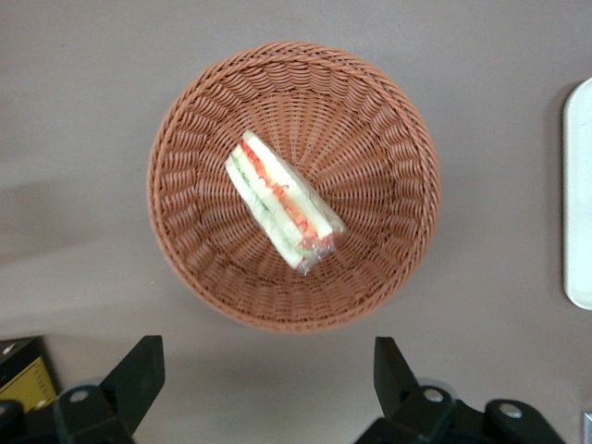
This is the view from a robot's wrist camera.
From the viewpoint of this shot, is the basket near [185, 121] under 810 millimeters away? Reply YES or NO. -> YES
What depth does the camera see the spot at pixel [341, 75] at in mm? -> It's 334 millimeters away.
depth from camera for the spot at pixel [27, 263]
In mm, please. -> Around 449 millimeters.
What's the z-distance of the spot at pixel [536, 390] from the camera in mm? -> Roughly 469 millimeters.
Is the spot at pixel [414, 189] nearer to the camera than the spot at pixel [509, 335], or the other way round? -> The nearer one is the spot at pixel [414, 189].
